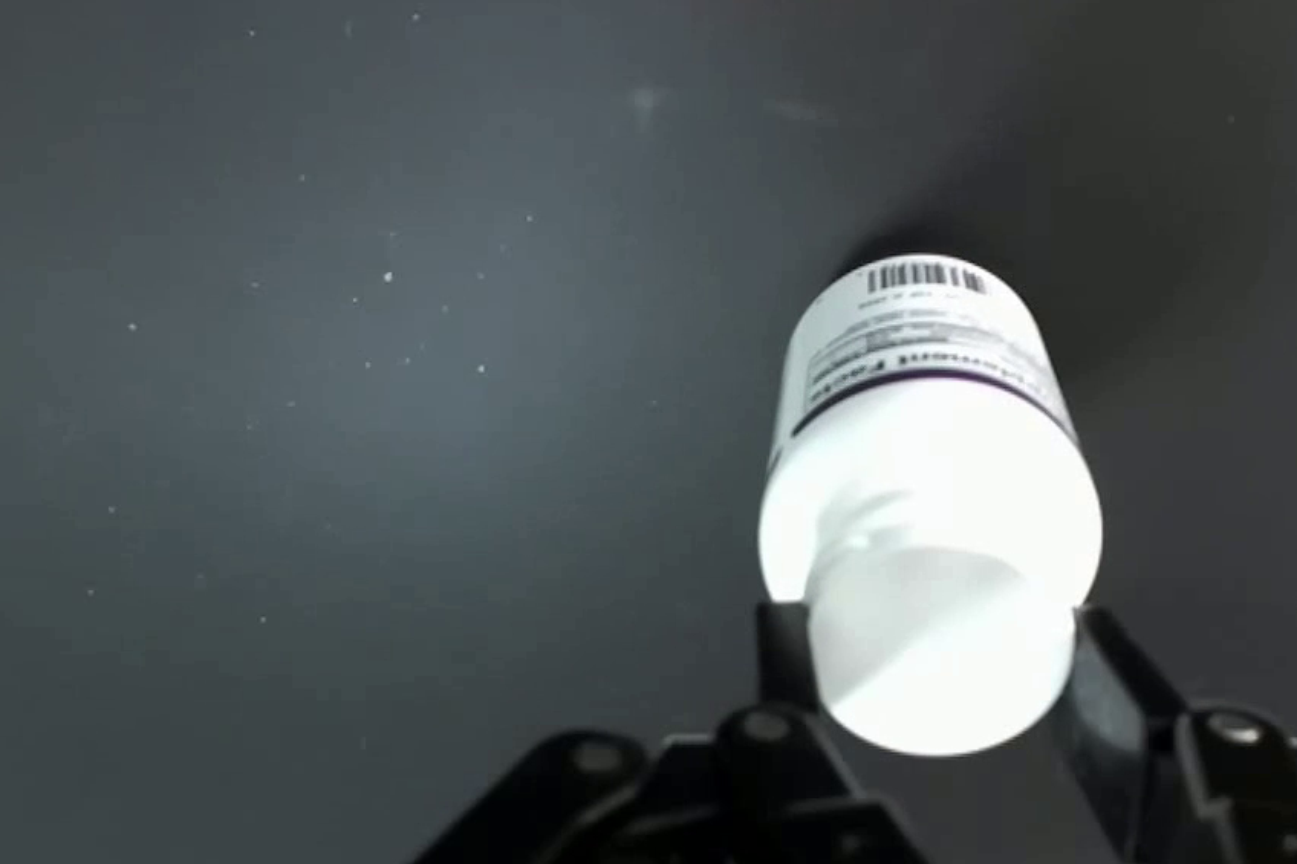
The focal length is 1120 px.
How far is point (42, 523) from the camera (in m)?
0.32
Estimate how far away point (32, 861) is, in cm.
39.2
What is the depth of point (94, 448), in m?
0.30
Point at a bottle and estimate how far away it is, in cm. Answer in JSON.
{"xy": [927, 480], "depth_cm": 16.3}
